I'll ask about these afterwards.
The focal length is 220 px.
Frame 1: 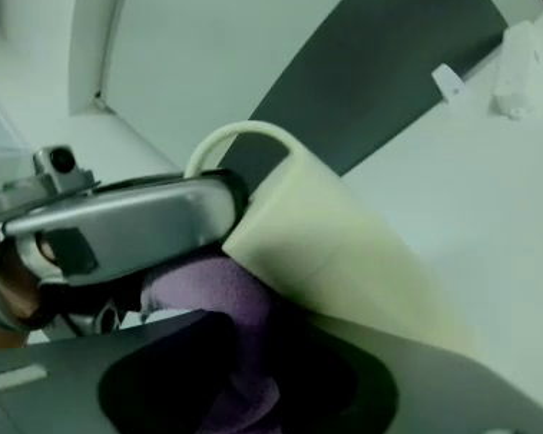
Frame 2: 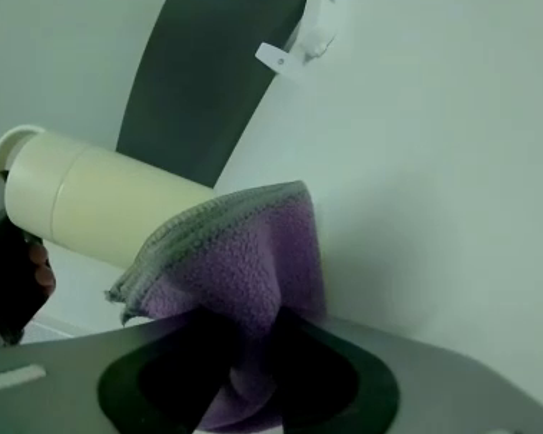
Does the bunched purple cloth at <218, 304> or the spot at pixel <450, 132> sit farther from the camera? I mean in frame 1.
spot at pixel <450, 132>
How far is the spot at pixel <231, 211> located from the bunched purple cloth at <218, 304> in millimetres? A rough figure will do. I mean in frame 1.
48
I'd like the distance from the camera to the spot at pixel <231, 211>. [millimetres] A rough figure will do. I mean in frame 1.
75
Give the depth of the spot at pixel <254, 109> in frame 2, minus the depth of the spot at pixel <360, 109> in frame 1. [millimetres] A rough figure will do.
57
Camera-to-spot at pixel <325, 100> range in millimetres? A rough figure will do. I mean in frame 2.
202
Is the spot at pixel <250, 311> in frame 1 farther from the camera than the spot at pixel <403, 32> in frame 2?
No
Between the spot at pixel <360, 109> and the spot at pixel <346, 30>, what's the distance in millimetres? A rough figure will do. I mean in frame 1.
145
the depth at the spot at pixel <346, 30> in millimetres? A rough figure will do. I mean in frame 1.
284
